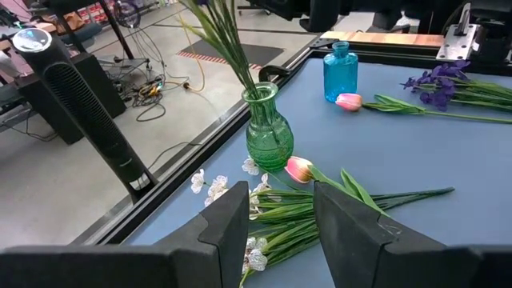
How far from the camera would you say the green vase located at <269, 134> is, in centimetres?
37
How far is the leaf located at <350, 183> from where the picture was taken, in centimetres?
35
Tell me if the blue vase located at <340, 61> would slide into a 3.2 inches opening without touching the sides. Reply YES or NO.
YES.
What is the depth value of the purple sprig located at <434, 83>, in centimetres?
45
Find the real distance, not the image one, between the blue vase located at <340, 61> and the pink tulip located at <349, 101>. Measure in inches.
3
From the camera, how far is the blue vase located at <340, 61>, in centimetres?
47
